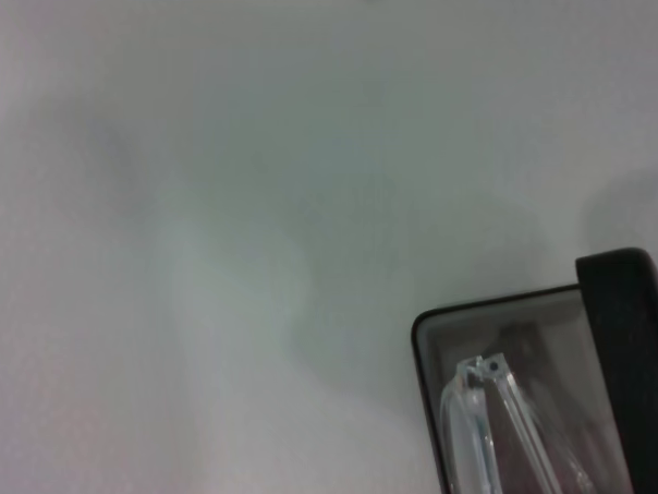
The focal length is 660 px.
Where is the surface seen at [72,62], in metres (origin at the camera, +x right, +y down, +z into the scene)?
(-0.103, -0.074, 0.269)

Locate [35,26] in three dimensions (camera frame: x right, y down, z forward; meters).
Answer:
(-0.120, -0.090, 0.275)

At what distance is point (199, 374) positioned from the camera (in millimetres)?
237

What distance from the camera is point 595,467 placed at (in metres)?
0.214

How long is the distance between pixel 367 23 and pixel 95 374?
0.548 feet

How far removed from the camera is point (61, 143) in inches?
10.32

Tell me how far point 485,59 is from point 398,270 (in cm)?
8.8

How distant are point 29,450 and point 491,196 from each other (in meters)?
0.188

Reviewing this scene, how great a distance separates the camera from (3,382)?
244 mm

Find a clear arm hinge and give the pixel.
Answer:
(487, 375)

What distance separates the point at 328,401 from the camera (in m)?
0.230

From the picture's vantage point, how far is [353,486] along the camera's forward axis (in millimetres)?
223

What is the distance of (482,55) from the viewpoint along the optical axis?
0.250 metres

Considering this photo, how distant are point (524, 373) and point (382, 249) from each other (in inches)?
2.53

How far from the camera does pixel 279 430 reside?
0.230 m
